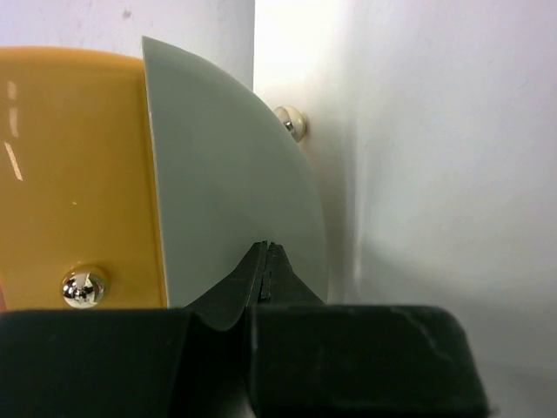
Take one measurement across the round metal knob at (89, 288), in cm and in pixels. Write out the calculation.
True size ≈ 1.7 cm
Edge pixels: (62, 288), (105, 288)
Apparent size = 105 − 62 = 43 px
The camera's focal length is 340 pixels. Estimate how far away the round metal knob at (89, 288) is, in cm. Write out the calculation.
Depth = focal length × true size ÷ apparent size = 340 × 1.7 ÷ 43 = 13.4 cm
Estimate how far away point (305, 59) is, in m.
0.220
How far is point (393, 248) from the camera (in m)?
0.136
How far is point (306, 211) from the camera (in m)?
0.155
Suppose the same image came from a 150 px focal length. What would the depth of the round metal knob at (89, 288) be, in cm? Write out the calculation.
Depth = focal length × true size ÷ apparent size = 150 × 1.7 ÷ 43 = 5.9 cm
